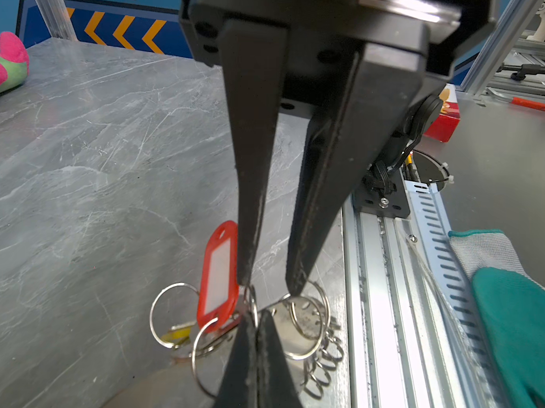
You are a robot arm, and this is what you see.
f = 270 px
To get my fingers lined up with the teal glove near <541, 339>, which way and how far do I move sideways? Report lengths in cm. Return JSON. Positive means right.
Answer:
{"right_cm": 25.4}
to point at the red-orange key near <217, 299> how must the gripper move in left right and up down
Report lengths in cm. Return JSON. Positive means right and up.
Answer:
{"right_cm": -1.4, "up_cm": 0.3}
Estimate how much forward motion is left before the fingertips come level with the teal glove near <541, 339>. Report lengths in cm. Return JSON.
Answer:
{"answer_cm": 8.4}
